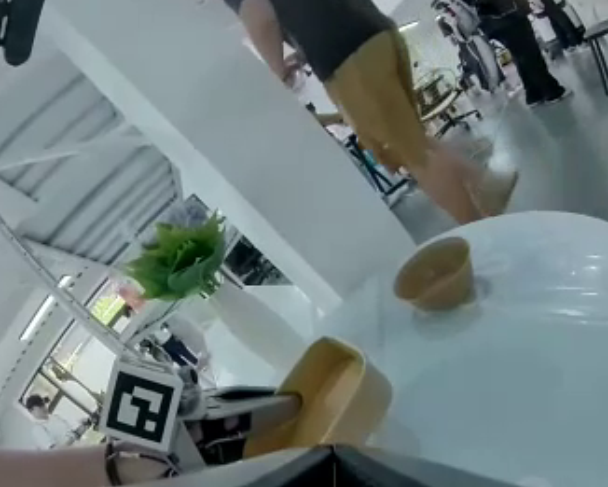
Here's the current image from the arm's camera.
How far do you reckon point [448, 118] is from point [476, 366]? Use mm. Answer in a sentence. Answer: Between point [448, 118] and point [476, 366], the distance is 3451 mm.
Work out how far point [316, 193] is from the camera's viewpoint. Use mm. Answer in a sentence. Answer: In camera coordinates, point [316, 193] has a depth of 595 mm.
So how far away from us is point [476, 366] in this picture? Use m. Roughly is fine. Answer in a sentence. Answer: Point [476, 366] lies at roughly 0.23 m from the camera.
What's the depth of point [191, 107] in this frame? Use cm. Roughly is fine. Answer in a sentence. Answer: Looking through the camera, point [191, 107] is about 53 cm away.
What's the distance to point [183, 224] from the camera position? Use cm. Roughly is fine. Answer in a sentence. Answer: The distance between the lens and point [183, 224] is 39 cm.
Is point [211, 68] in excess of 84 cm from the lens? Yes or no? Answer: No
